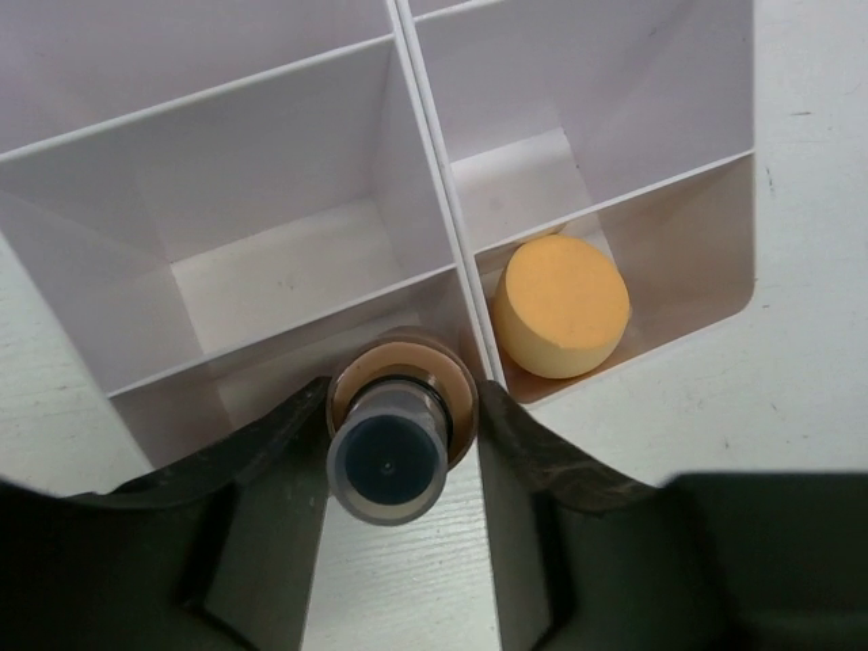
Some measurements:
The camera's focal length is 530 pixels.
Reading the picture like a line of English text, which of the tan-orange sponge or the dark grey cap seen at (389, 455) would you reach last?
the tan-orange sponge
Is a rightward move in the image the correct choice for getting from the tan-orange sponge to the dark grey cap seen at (389, 455)?
no
If pixel size alone were used to judge real size, would that method underestimate or overestimate the dark grey cap seen at (389, 455) relative to the tan-orange sponge?
overestimate
Compared with the dark grey cap seen at (389, 455), does the tan-orange sponge need the focus ring turned more toward minimum focus?
no
